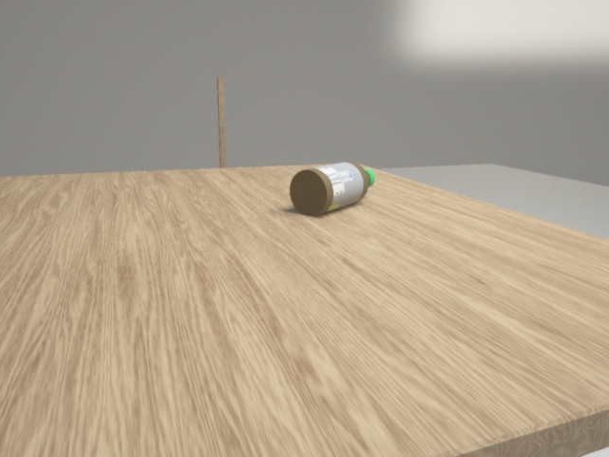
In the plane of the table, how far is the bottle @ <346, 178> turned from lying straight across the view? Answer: 53°
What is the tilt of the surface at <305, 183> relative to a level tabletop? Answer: 90°
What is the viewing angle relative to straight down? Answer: 74°
